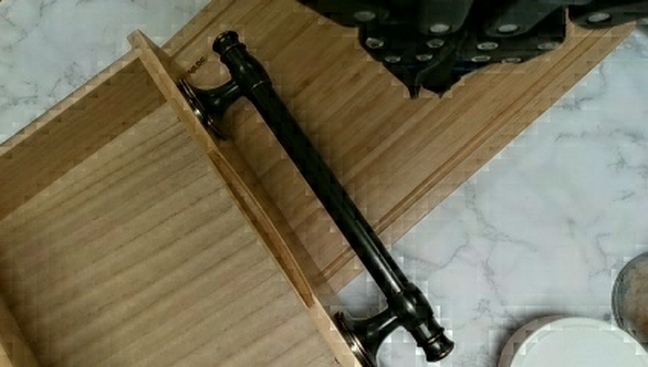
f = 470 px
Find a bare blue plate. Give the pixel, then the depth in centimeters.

There isn't a bare blue plate in this view.

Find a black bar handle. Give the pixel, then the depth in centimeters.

(x=321, y=190), 37.6 cm

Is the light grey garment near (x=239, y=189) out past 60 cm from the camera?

I can't spot any light grey garment.

